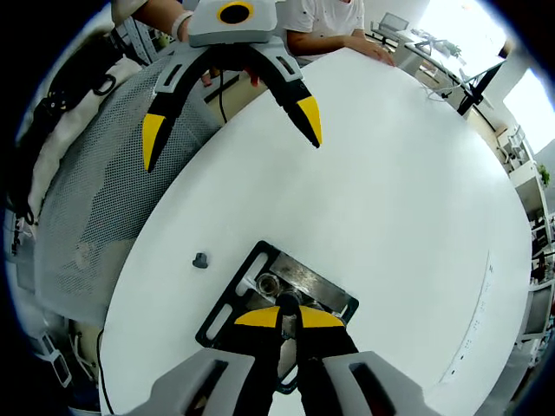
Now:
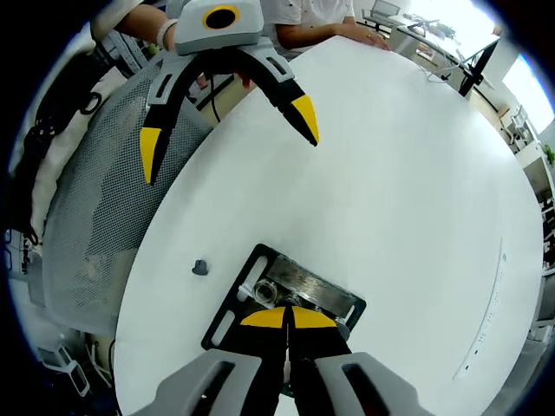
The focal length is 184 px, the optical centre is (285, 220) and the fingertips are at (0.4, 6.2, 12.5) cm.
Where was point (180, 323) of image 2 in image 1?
[175, 316]
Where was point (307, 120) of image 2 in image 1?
[311, 121]
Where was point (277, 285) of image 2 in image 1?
[280, 279]
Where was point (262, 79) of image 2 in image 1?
[270, 77]
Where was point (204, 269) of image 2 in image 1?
[204, 262]
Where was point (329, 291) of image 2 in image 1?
[327, 288]
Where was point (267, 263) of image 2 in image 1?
[267, 259]
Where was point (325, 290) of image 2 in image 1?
[324, 286]
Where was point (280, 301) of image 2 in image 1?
[281, 294]
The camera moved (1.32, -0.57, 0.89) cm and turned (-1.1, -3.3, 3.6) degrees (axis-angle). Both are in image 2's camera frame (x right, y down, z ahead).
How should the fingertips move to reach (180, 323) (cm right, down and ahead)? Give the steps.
Match in image 1: (175, 316)
Lens distortion: too large to triangulate
Depth ≈ 18.2 cm
Right of the camera ≈ -13.4 cm
Down from the camera ≈ 13.3 cm
Offset = (right, down, depth) - fingertips = (-13.4, 13.3, 18.2) - (0.4, 6.2, 12.5) = (-13.8, 7.1, 5.7) cm
Would closing now pinch that exact spot? no
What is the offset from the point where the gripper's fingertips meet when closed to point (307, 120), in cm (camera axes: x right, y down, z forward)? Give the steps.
Match in image 1: (311, 121)
Lens distortion: too large to triangulate
Depth ≈ 14.8 cm
Right of the camera ≈ 2.0 cm
Down from the camera ≈ -9.1 cm
Offset = (right, down, depth) - fingertips = (2.0, -9.1, 14.8) - (0.4, 6.2, 12.5) = (1.6, -15.3, 2.3) cm
Would closing now pinch that exact spot? no
